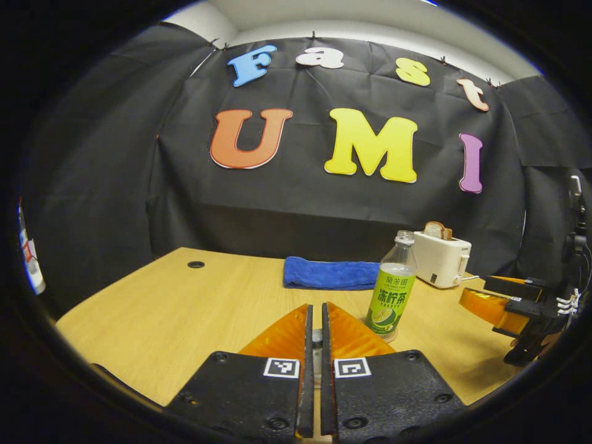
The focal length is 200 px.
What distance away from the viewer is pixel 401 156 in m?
0.597

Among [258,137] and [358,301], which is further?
[258,137]

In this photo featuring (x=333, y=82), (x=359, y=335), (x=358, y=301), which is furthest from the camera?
(x=333, y=82)

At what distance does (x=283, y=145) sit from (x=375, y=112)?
38.3 cm

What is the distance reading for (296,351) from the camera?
3.13 inches

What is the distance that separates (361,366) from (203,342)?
27.1 centimetres

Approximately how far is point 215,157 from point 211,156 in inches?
0.70

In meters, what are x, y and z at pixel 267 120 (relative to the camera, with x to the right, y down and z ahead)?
(-0.116, -0.439, 0.659)

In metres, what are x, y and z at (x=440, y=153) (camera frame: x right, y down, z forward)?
(0.553, -0.313, 0.570)

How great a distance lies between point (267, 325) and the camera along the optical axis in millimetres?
294

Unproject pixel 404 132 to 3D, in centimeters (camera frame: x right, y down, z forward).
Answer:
(39.7, -39.1, 58.9)

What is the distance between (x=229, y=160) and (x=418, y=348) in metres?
0.797

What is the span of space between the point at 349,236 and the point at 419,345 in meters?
0.456

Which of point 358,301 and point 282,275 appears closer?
point 358,301

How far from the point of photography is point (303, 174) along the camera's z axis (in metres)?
0.640

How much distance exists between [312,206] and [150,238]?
68.0cm

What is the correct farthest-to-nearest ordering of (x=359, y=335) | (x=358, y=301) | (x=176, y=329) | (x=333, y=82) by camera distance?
(x=333, y=82) > (x=358, y=301) > (x=176, y=329) > (x=359, y=335)

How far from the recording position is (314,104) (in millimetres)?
637

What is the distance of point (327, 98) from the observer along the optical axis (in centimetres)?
62.6

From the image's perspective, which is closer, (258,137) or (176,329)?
(176,329)

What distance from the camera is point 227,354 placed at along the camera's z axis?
0.220 ft

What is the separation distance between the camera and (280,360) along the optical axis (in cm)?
6.5

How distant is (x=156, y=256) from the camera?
0.676m
